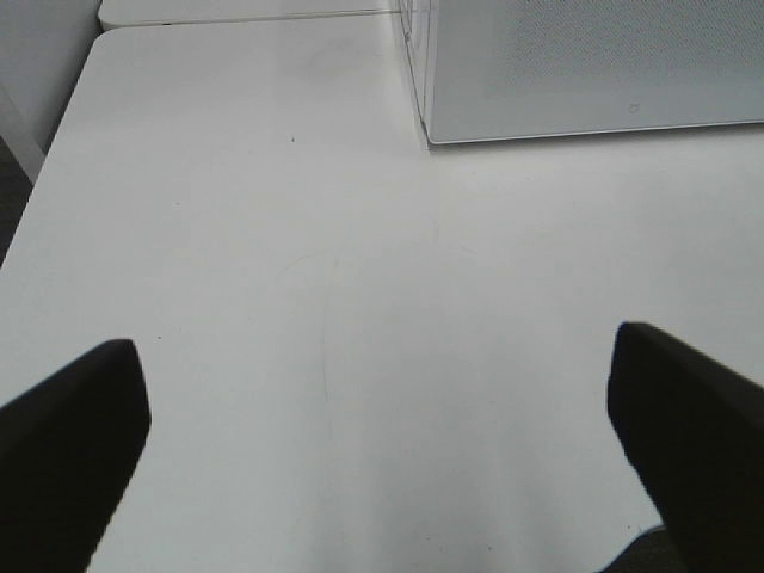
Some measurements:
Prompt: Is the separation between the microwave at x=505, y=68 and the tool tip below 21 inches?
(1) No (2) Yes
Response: (2)

